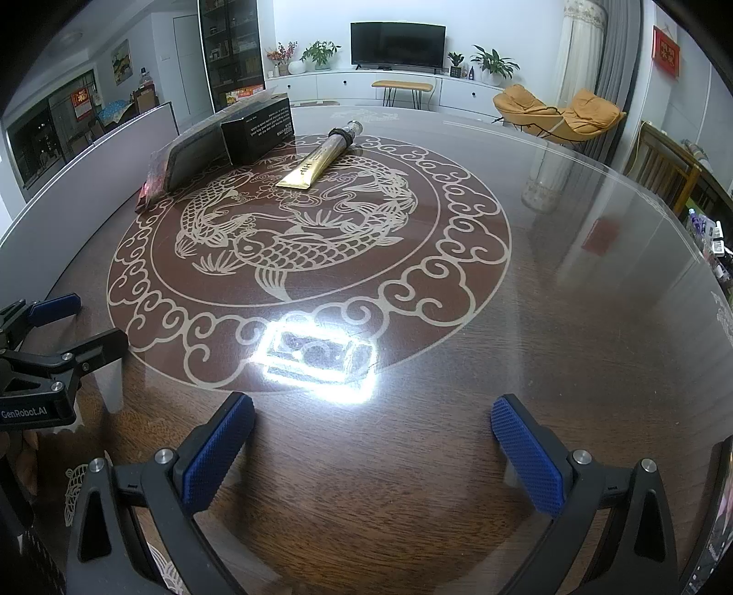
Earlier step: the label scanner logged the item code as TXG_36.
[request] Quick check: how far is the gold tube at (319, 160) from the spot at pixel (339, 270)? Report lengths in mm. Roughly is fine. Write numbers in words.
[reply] One hundred thirty-one millimetres
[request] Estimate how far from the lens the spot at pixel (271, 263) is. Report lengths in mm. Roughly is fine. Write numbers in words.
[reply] One hundred fifty-four millimetres
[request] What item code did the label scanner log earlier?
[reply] TXG_36
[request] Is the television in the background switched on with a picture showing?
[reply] No, its screen is dark.
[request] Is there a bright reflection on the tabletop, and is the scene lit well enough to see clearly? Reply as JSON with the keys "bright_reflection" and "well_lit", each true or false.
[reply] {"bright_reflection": true, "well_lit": true}
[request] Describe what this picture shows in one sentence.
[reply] Gripper fingers with blue pads reach over a glossy dark wooden table with a fish-patterned round design, with a tube and a black box on it and a living room behind.
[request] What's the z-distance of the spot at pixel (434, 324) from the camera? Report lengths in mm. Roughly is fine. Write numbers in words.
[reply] One hundred twenty-nine millimetres
